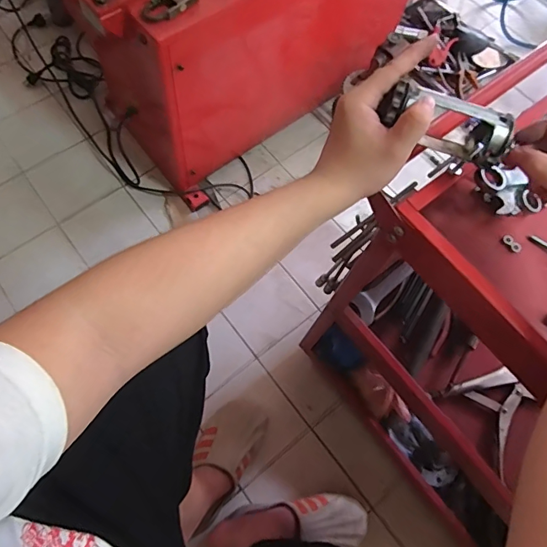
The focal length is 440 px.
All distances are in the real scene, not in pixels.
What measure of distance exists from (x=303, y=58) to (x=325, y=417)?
1.024 meters

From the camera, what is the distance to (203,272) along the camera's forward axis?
34.9 centimetres

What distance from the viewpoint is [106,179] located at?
4.163 feet

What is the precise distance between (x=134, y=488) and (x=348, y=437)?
0.642m

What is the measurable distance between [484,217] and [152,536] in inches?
20.68

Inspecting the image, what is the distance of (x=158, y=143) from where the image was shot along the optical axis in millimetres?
1106

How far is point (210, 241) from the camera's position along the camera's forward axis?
355 mm

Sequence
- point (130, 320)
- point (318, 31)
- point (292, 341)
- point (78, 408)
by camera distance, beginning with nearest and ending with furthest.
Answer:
point (78, 408) < point (130, 320) < point (292, 341) < point (318, 31)

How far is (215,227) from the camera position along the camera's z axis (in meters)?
0.360

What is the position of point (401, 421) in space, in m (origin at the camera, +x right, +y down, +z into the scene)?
(0.262, 0.305, 0.956)

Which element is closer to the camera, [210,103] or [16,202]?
[16,202]

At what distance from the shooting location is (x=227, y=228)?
363 millimetres

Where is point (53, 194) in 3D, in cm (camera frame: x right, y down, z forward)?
(-65.3, -23.6, 125.7)

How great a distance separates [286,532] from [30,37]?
5.243ft

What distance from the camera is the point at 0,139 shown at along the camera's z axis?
1.250 metres

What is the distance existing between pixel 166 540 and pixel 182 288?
0.355 metres

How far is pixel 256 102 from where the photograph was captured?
4.560ft

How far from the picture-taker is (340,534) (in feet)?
3.030

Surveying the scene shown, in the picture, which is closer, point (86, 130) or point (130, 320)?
point (130, 320)

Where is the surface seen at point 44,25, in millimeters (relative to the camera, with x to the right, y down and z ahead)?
(-800, -865, 1451)

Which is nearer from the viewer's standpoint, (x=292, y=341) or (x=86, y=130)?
(x=292, y=341)

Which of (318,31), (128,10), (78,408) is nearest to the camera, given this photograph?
(78,408)

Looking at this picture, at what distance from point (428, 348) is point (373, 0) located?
3.225 feet
